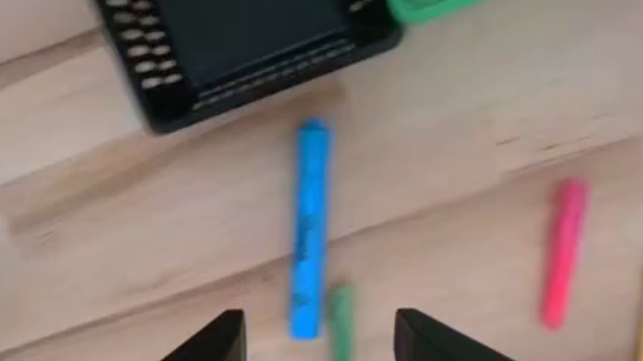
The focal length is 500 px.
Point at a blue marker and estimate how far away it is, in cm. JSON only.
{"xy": [313, 134], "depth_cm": 24.7}
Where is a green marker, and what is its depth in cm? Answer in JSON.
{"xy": [341, 295], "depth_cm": 29.0}
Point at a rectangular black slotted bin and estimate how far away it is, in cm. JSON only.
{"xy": [224, 34], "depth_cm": 24.3}
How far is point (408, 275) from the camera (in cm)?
28.7
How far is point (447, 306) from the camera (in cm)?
29.3
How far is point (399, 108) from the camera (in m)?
0.256
